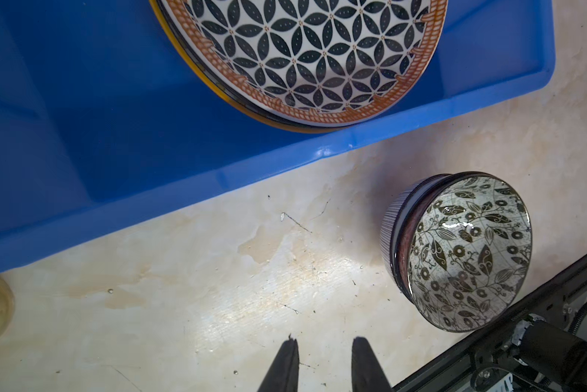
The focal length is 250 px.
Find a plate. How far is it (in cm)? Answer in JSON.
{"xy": [317, 62], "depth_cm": 19.6}
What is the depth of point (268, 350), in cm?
24.6
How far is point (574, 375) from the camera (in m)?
0.292
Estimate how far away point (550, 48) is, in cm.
19.1
